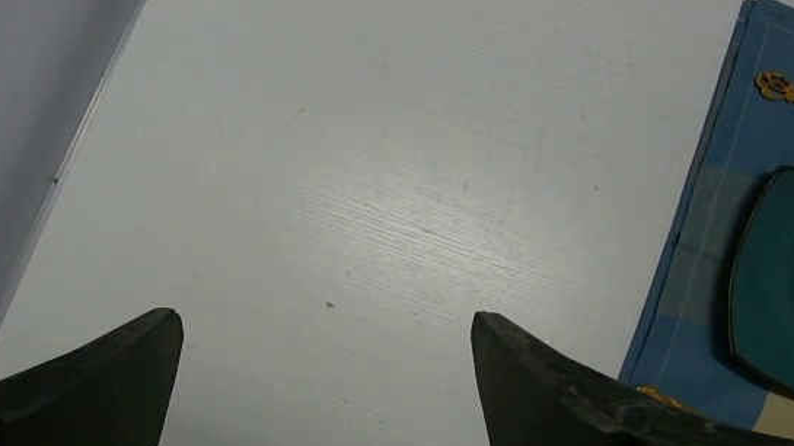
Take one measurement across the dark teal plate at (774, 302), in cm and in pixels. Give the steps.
True size: about 17.0 cm
Opposite edges: (775, 172), (775, 381)
Size in the image = 381 - 172 = 209 px
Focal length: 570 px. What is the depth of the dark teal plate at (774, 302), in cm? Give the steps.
Distance from the camera = focal length * true size / size in the image = 570 * 17.0 / 209 = 46.4 cm
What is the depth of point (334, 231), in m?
0.48
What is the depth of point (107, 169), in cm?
49.3
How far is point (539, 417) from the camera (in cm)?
10.2
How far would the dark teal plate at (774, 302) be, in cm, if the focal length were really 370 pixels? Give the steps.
Distance from the camera = focal length * true size / size in the image = 370 * 17.0 / 209 = 30.1 cm
